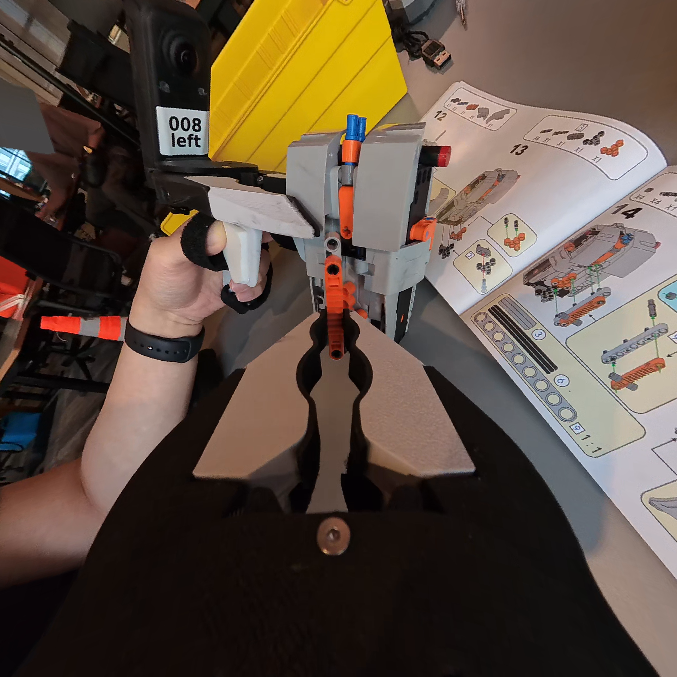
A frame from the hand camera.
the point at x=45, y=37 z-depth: 13.9 feet.
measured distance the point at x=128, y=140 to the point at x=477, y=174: 10.3 feet.
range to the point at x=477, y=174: 0.7 feet.
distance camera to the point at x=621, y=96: 0.6 feet.
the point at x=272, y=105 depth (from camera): 0.8 feet.
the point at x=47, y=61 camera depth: 14.2 feet.
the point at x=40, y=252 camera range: 5.7 feet.
